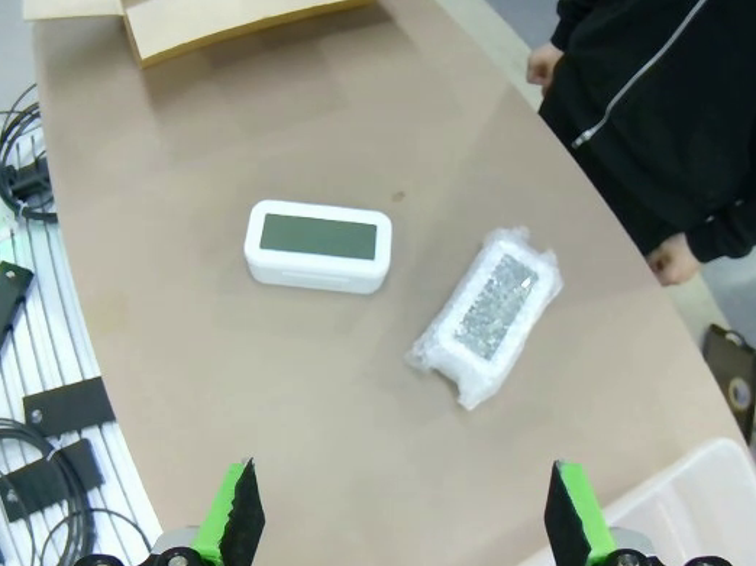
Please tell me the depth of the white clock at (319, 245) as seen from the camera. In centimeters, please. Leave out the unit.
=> 48.2
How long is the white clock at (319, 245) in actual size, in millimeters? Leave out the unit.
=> 137
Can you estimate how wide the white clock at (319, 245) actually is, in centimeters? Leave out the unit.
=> 7.8
